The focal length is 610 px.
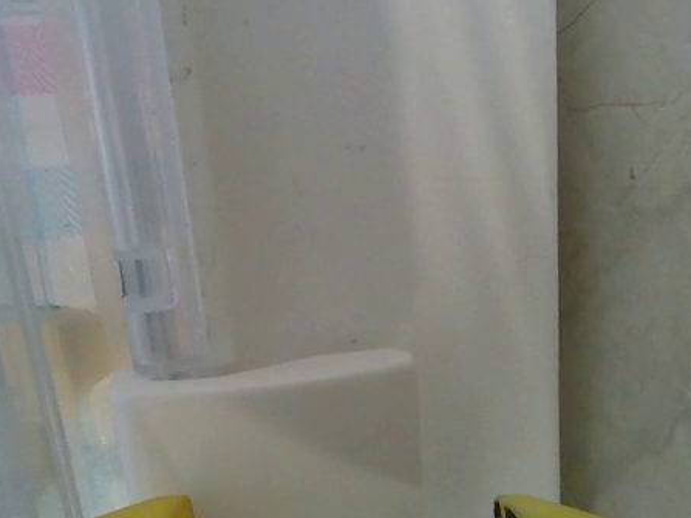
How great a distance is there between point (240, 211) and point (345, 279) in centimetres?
2.1

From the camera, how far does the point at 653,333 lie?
0.351 ft

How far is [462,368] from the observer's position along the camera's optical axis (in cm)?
10.9

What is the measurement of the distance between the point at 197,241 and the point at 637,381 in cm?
8.3

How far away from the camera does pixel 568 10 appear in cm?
11.8

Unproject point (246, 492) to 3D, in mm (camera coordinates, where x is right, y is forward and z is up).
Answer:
(-15, 90, -35)

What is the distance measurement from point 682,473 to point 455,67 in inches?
3.16

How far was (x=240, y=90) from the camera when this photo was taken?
3.78 inches

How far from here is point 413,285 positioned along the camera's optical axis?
10.5 cm

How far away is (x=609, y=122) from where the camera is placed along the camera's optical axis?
111mm

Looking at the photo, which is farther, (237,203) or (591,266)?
(591,266)

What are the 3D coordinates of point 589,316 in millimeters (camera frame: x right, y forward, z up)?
(50, 124, -12)

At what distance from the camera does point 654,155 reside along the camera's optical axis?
0.103m

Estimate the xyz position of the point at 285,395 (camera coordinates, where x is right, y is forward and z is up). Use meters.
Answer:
(-0.009, 0.091, -0.021)

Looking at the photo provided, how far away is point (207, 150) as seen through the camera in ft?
0.312

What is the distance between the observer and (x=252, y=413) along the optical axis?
9.0 cm

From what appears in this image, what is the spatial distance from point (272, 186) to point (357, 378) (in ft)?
0.109

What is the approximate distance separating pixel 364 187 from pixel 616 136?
0.154ft

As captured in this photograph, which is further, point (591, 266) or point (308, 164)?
point (591, 266)

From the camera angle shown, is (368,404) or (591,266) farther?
(591,266)

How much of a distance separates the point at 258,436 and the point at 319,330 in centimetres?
2.1
